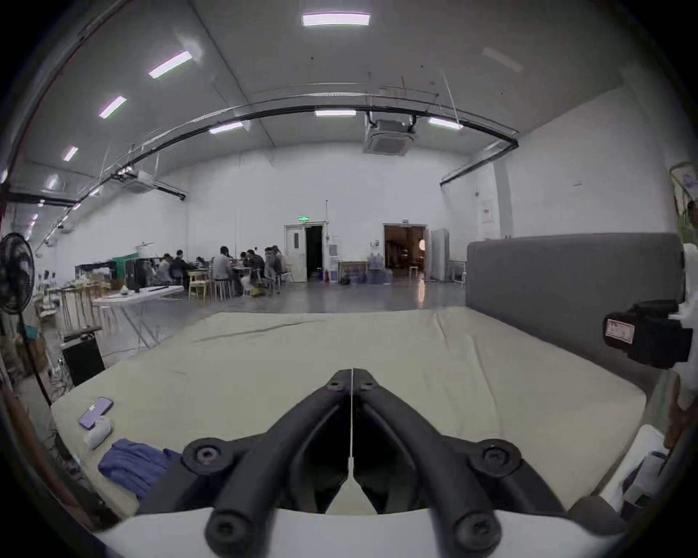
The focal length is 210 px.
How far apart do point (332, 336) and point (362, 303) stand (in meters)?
3.08

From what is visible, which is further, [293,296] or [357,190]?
[357,190]

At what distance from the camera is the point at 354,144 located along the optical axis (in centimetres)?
673.7

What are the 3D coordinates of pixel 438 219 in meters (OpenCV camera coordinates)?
(3.397, -2.290, 7.221)

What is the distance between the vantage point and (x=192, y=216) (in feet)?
21.68

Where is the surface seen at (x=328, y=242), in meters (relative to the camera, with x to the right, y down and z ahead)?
(-0.727, -1.287, 7.067)

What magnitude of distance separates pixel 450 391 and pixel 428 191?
26.300 feet

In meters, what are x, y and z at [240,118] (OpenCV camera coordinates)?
(-2.095, -3.104, 2.833)

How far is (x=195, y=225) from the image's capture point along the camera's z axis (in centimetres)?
665.7

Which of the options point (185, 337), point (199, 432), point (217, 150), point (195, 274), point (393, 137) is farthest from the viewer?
point (217, 150)

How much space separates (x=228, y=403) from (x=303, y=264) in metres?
6.95

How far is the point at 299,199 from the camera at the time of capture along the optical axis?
6.88 metres

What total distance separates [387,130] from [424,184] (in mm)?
4434

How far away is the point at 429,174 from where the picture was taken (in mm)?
7013

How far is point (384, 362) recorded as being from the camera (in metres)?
0.73

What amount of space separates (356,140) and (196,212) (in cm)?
691.1

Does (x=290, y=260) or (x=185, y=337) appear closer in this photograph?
(x=185, y=337)

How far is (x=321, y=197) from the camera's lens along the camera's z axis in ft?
22.71

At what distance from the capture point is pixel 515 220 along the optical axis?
18.908 feet

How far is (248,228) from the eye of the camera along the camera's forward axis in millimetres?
6858

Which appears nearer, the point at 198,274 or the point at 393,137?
the point at 393,137

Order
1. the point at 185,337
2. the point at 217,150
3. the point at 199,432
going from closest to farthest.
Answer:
1. the point at 199,432
2. the point at 185,337
3. the point at 217,150

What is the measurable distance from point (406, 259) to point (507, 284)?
7.34 metres
